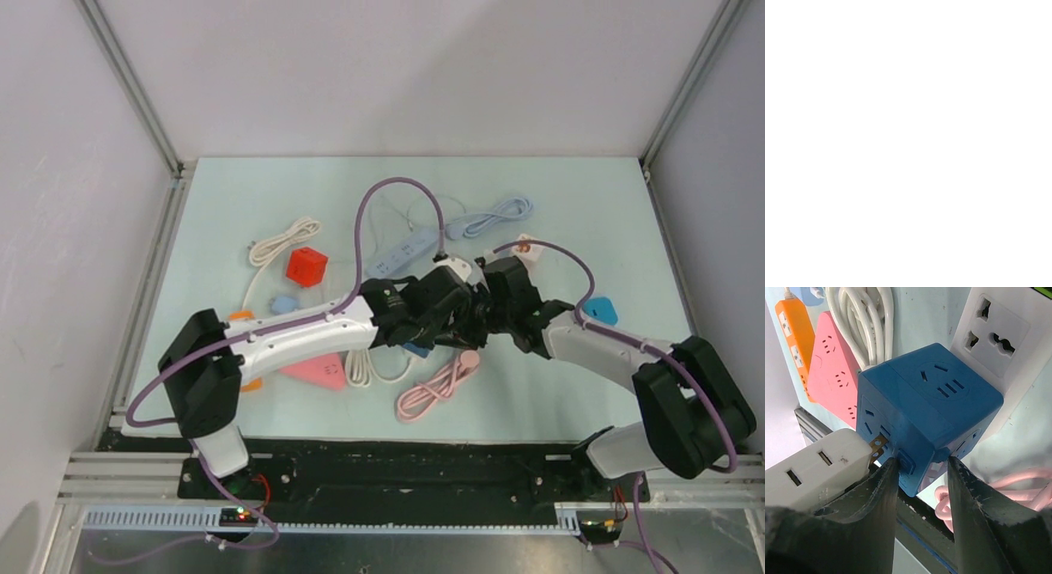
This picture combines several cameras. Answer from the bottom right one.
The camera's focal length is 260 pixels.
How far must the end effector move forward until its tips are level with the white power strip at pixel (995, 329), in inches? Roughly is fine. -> ~2 inches
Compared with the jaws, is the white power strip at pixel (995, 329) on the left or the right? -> Right
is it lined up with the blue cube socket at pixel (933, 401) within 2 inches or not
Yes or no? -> Yes
